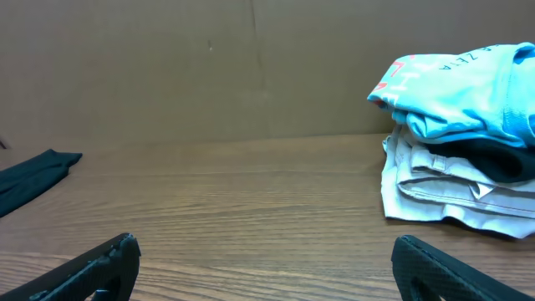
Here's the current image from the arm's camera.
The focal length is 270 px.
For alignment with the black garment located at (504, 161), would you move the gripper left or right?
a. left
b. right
b. right

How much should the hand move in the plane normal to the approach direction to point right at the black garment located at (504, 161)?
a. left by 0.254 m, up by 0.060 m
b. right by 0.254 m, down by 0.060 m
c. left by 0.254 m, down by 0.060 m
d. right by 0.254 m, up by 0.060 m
b. right by 0.254 m, down by 0.060 m

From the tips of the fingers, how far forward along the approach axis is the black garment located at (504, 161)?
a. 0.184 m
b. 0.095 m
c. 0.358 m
a. 0.184 m

